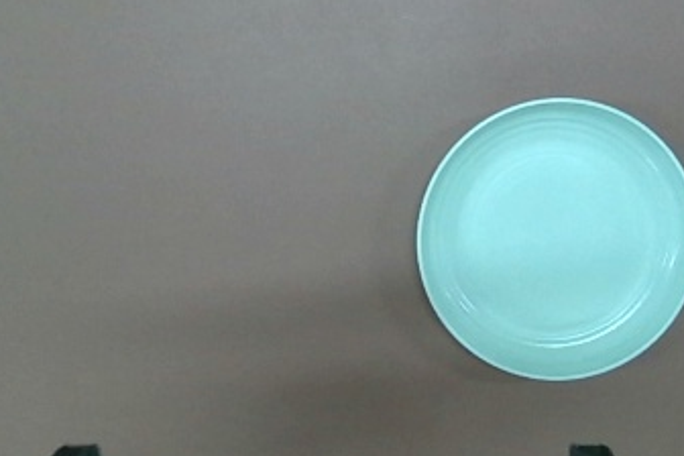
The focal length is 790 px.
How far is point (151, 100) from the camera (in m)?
0.565
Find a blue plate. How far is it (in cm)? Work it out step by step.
Pixel: (558, 226)
Opposite edges: (558, 98), (558, 379)
Size in the image = 379 - 98 = 281 px
Physical size: about 19.7 cm
Depth = focal length * physical size / size in the image = 790 * 19.7 / 281 = 55.4 cm
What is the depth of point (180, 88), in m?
0.564
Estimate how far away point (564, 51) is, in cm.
56.2
